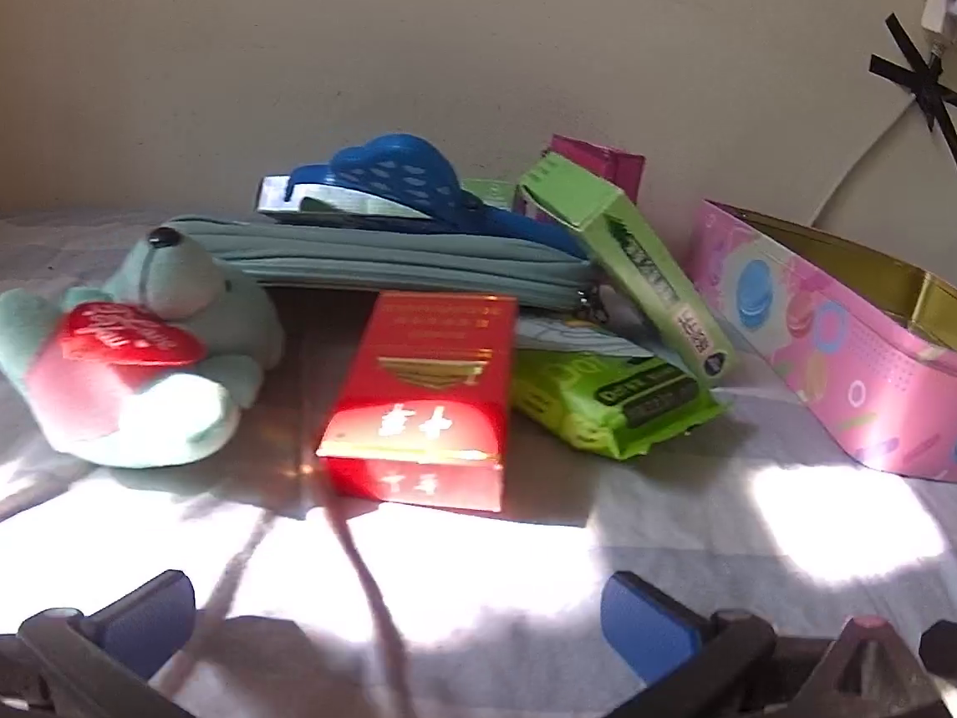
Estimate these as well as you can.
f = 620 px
If this image were shown on a transparent display and viewed from its back, is the blue clip to the right or left of the red heart?
Answer: Left
Someone says the teal pouch is nearer to the camera than the red heart. Are they right?
Answer: No
Panning a tight window horizontally from the teal pouch toward the red heart: is that a pan to the right or left?
Answer: Left
Would denying that the green packet at (613, 393) is to the right of the teal pouch be a mistake?
Answer: Yes
After turning the printed photo 360 degrees, which side of the blue clip is the green packet at (613, 393) on, right or left?
Answer: Right
Hit the green carton at (629, 268) sideways toward the farthest side edge of the frame. Which way is that, left or right?
Answer: Left
